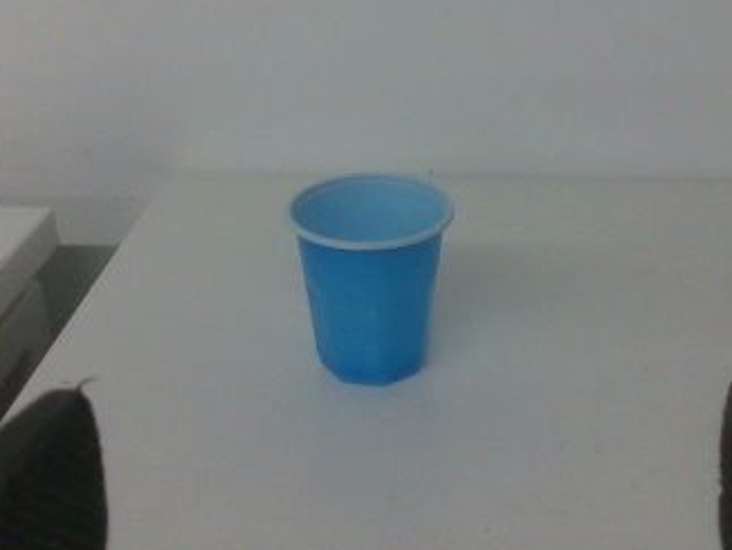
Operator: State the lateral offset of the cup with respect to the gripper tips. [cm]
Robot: Approximately 0.7 centimetres left.
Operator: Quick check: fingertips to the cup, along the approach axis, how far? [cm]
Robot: Looks like 32.2 centimetres.
